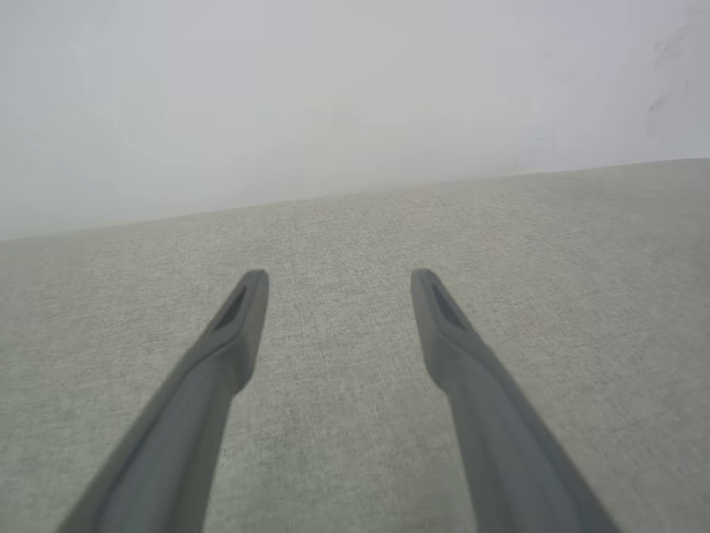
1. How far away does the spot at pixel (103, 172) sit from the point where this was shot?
That's 467 millimetres.
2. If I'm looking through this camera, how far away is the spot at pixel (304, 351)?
The camera is 189 millimetres from the spot at pixel (304, 351).
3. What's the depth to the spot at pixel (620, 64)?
Close to 551 millimetres.
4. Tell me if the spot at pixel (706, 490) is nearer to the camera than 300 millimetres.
yes
